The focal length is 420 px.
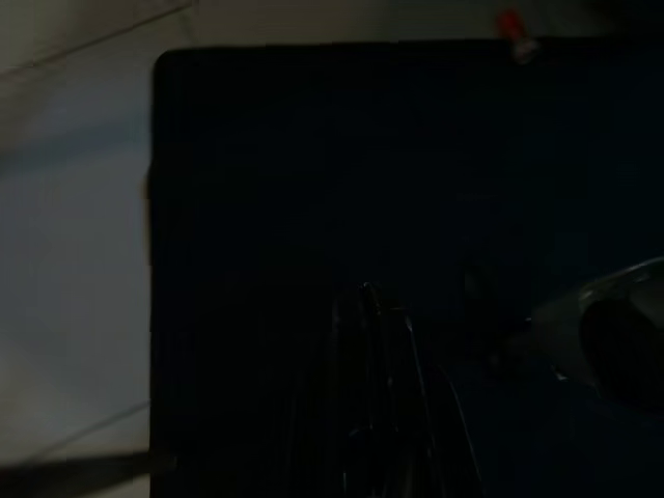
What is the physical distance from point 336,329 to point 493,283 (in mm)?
595

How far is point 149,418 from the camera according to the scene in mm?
582

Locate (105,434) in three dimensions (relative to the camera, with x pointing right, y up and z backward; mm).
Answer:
(-318, -265, -579)

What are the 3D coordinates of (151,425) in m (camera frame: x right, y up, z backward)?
(-0.253, -0.254, -0.581)

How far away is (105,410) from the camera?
22.95 inches

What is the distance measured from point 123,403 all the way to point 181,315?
0.478 feet

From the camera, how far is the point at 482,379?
600 mm

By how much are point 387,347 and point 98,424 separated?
64.9 cm

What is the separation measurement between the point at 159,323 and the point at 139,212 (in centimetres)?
17.3

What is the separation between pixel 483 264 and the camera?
2.084ft

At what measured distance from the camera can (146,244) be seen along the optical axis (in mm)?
624

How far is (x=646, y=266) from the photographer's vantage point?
13.39 inches

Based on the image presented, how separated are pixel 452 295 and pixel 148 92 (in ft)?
1.910

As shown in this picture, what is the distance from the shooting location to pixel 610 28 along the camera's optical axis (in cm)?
78.6

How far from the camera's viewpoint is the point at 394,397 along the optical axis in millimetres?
71

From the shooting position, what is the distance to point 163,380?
1.933 ft

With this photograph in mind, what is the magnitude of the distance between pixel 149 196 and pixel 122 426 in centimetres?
33.8

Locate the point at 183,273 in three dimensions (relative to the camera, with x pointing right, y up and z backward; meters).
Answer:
(-0.219, -0.039, -0.613)
